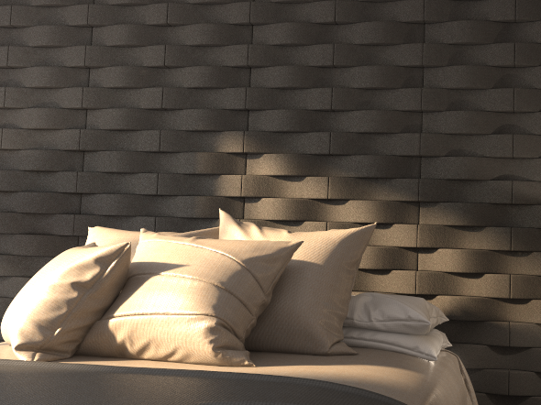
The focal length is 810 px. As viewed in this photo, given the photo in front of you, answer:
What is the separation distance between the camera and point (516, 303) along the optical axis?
3318 millimetres

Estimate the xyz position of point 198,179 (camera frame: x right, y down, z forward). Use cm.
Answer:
(-32, -11, 378)

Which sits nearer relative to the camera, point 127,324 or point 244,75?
point 127,324

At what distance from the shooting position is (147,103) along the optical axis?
385 cm

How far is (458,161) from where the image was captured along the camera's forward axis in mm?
3382

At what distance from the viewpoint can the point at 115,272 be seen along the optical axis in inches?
107

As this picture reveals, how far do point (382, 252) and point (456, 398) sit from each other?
2.85 feet

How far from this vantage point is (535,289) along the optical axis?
328 cm

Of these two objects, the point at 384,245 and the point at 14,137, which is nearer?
the point at 384,245

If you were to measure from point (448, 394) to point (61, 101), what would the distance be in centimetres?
235

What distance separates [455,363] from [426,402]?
0.87 metres

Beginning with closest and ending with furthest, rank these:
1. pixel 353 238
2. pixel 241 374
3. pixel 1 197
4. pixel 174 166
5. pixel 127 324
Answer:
pixel 241 374
pixel 127 324
pixel 353 238
pixel 174 166
pixel 1 197

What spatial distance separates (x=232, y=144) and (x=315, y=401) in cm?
189

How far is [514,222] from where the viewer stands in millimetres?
3338

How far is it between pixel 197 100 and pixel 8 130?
94cm

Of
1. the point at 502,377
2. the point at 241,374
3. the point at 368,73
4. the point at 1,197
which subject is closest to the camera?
the point at 241,374

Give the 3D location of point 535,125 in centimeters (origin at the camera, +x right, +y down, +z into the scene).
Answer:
(113, -32, 331)

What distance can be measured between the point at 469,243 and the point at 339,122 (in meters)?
0.79

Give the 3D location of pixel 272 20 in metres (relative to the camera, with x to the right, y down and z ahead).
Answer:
(0.01, -0.83, 3.69)

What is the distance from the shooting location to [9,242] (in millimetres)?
4041

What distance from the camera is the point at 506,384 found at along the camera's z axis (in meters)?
3.28

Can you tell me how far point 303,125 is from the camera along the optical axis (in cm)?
361

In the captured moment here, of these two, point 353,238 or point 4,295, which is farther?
point 4,295
